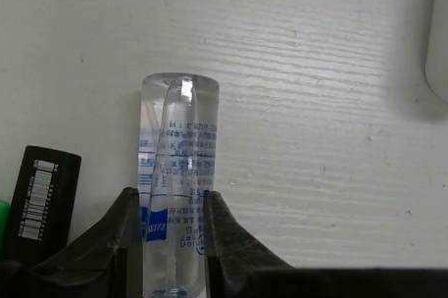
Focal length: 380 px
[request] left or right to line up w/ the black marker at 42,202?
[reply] left
